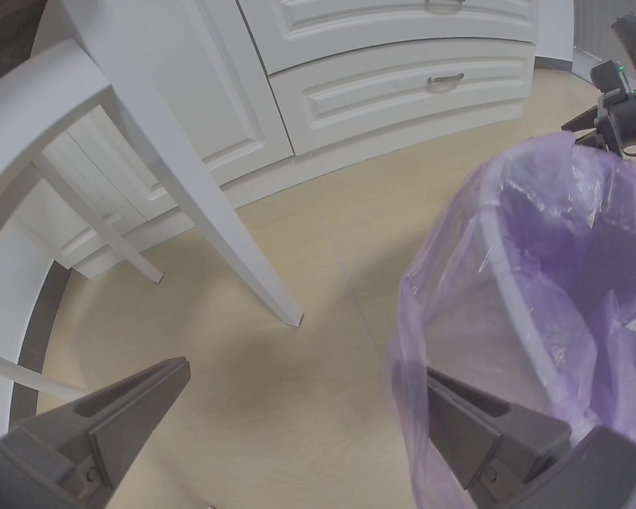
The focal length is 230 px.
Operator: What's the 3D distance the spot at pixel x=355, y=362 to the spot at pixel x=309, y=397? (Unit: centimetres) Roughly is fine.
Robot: 8 centimetres
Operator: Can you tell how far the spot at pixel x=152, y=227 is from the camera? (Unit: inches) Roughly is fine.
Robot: 19 inches
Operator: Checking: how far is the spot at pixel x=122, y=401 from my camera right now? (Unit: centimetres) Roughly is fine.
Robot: 5 centimetres
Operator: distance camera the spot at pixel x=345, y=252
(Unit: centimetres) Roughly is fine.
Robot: 41 centimetres
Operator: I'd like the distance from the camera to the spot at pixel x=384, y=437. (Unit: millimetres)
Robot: 231 millimetres
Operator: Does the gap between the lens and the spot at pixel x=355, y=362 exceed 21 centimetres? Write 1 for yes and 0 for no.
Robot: 1
